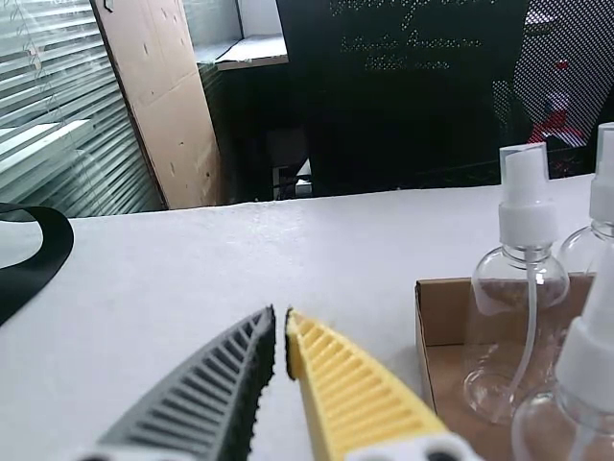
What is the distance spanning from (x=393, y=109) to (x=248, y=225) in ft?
0.90

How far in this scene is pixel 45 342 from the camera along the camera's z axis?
353 millimetres

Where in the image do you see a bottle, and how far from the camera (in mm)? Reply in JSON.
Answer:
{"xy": [522, 289], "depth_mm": 187}

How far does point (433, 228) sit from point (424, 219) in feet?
0.06

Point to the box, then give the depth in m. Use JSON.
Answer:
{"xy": [444, 311], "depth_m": 0.280}

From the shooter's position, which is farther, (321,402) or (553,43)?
(553,43)

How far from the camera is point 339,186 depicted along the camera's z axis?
0.69 metres

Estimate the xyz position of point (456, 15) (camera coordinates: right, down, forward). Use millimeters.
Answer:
(186, -250, 518)

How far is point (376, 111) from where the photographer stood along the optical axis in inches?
23.80

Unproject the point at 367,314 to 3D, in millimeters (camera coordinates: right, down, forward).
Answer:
(54, 69, 343)

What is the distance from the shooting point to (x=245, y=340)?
0.11 metres

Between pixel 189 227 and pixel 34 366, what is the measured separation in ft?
0.65

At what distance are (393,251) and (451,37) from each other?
0.30 meters

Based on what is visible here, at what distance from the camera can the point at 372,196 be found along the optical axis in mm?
502

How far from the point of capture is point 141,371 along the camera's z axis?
0.32 meters

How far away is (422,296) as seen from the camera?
27.6 centimetres

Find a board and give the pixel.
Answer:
[158,95]

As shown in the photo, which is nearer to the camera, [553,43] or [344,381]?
[344,381]

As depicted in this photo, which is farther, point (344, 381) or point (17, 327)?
point (17, 327)

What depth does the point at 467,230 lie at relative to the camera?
1.409 ft
